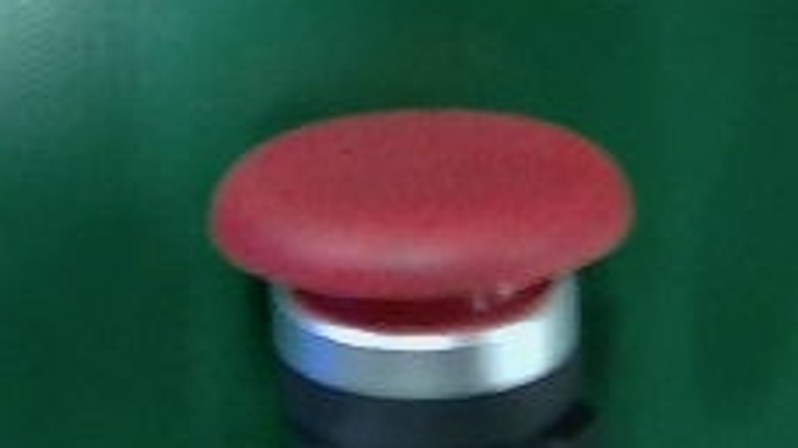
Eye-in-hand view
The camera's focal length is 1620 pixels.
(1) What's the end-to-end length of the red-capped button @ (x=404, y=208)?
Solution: I'd put the red-capped button @ (x=404, y=208) at 4.3 centimetres.
